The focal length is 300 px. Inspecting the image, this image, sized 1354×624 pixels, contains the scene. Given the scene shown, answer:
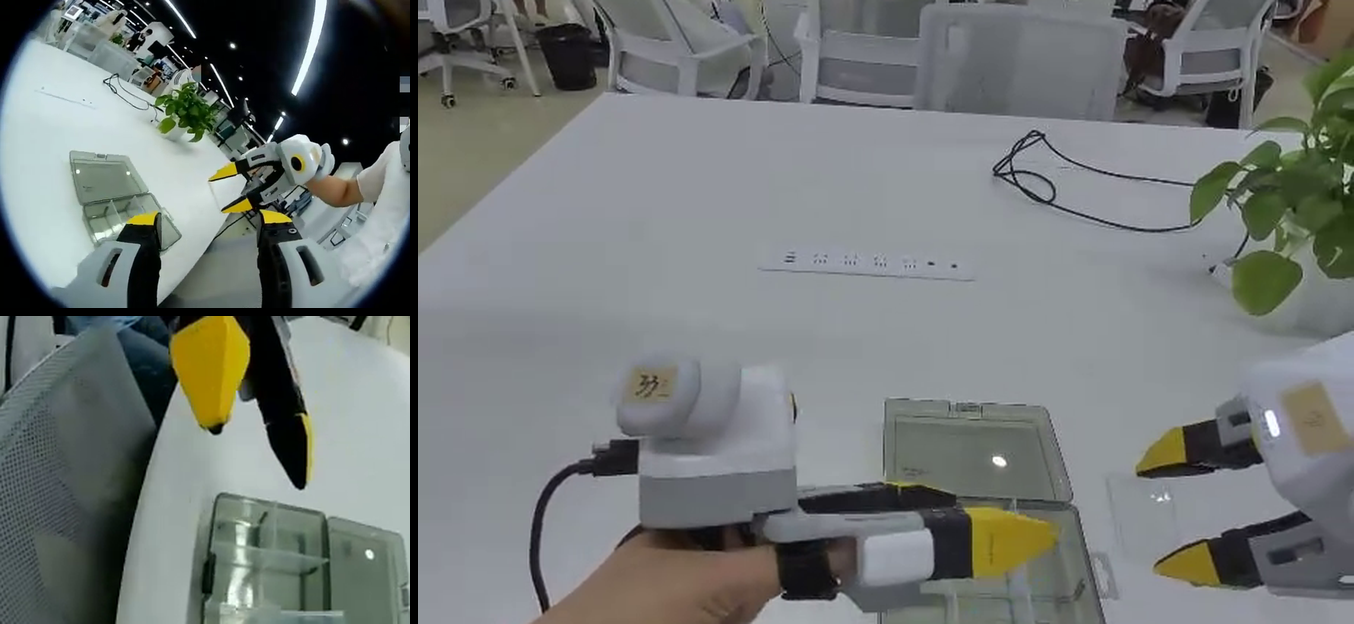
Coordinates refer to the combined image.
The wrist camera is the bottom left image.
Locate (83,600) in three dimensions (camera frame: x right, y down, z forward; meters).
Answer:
(-0.123, 0.114, 0.249)

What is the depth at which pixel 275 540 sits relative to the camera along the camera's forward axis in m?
0.306

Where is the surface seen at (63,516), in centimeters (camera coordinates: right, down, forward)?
(-13.6, 3.6, 25.8)

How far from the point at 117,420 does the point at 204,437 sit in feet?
0.378

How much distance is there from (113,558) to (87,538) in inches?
1.45

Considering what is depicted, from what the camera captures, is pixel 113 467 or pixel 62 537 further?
pixel 113 467

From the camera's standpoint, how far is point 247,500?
0.282 meters

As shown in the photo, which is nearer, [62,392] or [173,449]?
[62,392]

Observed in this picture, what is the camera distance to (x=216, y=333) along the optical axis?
0.097 metres

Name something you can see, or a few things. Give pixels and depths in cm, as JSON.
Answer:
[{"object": "box", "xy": [253, 557], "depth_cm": 27.2}]

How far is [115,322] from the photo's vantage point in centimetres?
88.6

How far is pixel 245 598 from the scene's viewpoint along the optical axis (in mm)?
269

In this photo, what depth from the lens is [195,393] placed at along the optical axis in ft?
0.326

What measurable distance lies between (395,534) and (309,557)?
140 millimetres

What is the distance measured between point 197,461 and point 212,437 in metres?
0.043

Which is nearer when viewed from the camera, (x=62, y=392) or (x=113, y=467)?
(x=62, y=392)

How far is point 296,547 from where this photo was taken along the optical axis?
11.94 inches

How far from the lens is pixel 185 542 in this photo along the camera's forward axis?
0.297 m
